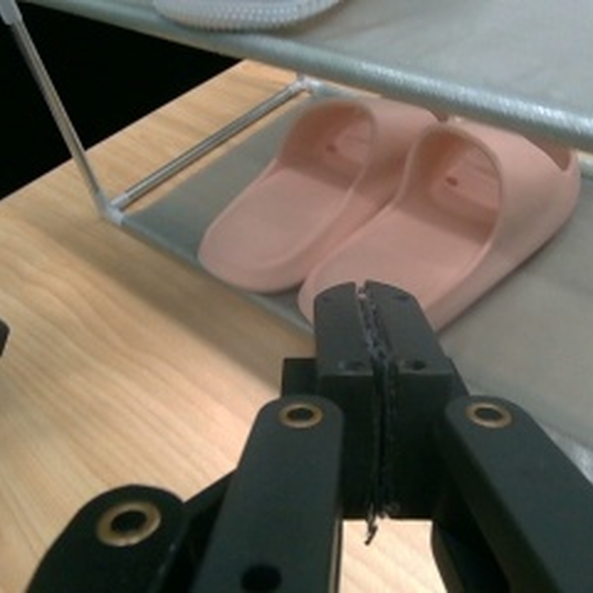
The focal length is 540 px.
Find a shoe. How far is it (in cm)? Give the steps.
Location: (480, 203)
Opposite edges: (395, 199), (497, 281)
Apparent size = sqrt((497 - 395)^2 + (281 - 199)^2) = 131 px
Real size ≈ 9.1 cm
Distance = focal length * real size / apparent size = 540 * 9.1 / 131 = 37.5 cm
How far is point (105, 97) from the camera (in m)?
0.873
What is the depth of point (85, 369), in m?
0.357
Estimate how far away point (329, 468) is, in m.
0.062
